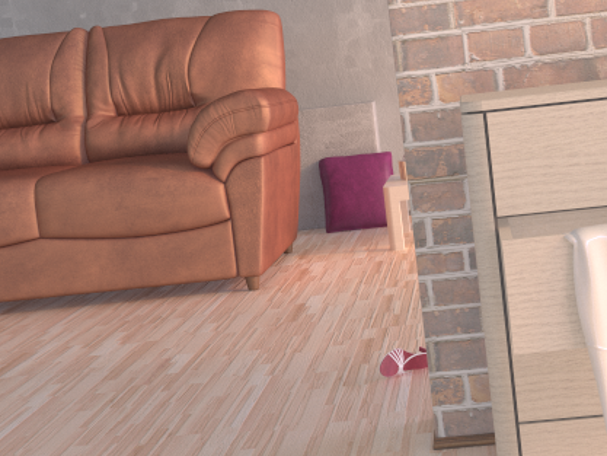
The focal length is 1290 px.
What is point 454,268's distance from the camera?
2.22 m

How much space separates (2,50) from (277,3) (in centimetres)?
135

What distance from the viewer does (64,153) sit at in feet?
15.9

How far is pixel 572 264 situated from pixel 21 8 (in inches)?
191

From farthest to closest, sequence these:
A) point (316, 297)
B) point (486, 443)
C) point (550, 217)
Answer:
point (316, 297)
point (486, 443)
point (550, 217)

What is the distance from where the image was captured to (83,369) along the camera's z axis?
3337 millimetres

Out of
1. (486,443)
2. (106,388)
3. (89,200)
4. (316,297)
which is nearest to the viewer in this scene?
(486,443)

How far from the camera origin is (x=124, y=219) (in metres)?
4.24

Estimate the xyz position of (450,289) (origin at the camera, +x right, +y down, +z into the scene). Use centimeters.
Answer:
(25, 11, 223)

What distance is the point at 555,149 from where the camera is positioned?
68.0 inches

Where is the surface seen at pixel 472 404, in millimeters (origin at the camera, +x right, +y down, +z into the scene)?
(295, 307, 2251)

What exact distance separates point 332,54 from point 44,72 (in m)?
1.43

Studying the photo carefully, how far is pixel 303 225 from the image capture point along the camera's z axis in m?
5.78

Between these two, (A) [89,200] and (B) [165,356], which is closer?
(B) [165,356]

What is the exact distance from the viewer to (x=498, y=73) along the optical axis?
2.17 meters

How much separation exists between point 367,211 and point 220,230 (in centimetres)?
142

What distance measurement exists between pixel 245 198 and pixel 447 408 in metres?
2.03

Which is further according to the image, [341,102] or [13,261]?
[341,102]

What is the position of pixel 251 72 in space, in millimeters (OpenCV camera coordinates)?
(-196, -587, 4859)

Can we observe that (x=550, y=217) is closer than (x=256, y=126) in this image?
Yes

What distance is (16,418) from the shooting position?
2.89 meters

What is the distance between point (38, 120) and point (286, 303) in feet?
5.13

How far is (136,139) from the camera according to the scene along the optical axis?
4808 mm
